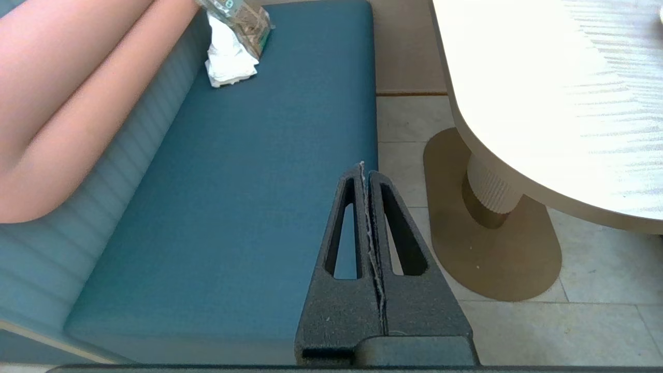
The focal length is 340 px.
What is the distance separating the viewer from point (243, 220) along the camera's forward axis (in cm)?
63.8

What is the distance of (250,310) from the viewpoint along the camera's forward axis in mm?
536

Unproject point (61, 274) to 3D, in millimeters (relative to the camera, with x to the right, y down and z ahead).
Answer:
(-455, 138, 565)

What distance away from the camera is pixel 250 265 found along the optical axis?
1.905 feet

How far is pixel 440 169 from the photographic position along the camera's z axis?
1.301 metres

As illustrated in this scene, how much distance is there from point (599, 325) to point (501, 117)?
922 mm

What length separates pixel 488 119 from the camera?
349mm

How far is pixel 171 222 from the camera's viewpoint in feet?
2.140

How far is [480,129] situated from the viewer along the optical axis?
0.341 metres

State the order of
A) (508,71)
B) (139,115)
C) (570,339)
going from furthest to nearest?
(570,339) → (139,115) → (508,71)

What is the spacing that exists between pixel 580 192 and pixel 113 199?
74.8 centimetres

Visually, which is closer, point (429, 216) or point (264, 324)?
point (264, 324)

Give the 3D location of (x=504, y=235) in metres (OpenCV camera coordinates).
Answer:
(0.558, 0.143, 1.109)

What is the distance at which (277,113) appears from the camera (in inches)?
32.75

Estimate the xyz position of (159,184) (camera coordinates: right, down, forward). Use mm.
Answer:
(-368, -16, 719)

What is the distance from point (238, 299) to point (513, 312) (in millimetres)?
806

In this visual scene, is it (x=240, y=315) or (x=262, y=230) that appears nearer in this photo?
(x=240, y=315)

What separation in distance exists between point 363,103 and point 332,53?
0.258 metres

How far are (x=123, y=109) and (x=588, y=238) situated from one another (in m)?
1.337

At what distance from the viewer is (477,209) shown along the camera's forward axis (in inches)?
43.64

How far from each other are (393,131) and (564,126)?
3.985ft

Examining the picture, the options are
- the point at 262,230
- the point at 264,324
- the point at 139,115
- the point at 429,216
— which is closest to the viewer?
the point at 264,324

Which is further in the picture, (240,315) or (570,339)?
(570,339)
